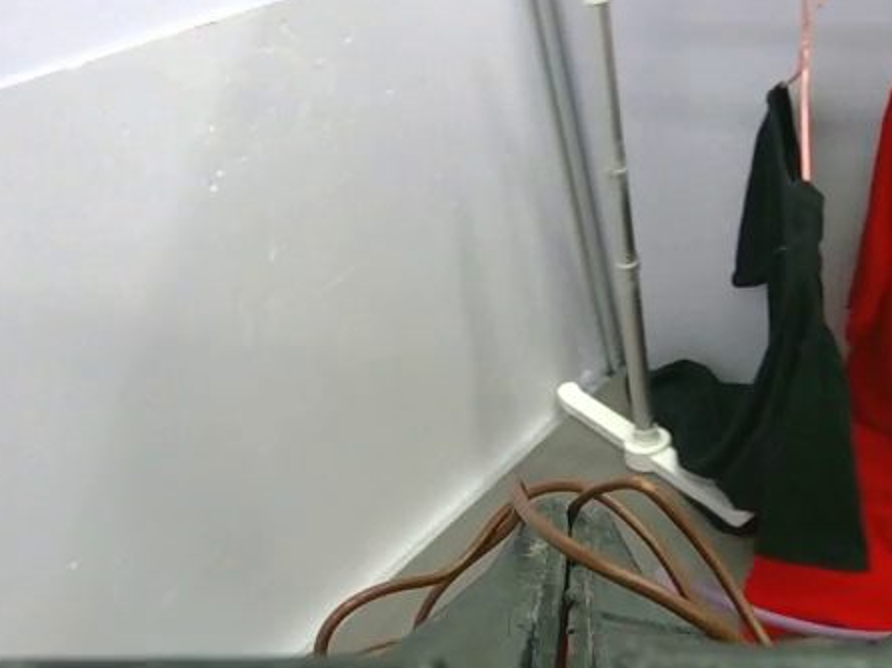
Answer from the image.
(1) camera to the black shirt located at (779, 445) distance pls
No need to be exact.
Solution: Approximately 0.66 meters
